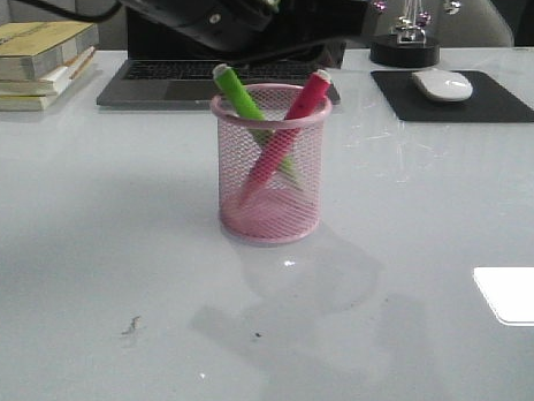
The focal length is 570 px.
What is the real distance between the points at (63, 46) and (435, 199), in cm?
51.6
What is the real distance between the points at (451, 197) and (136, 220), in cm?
27.4
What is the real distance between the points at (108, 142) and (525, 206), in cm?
41.1
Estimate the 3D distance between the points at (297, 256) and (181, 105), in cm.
33.3
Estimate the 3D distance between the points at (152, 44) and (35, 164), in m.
0.373
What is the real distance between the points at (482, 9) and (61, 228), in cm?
89.2
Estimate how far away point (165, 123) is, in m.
0.664
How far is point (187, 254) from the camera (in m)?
0.420
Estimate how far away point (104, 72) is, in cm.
86.7
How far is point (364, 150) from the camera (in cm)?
59.1
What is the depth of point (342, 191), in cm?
50.6
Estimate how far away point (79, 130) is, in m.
0.648
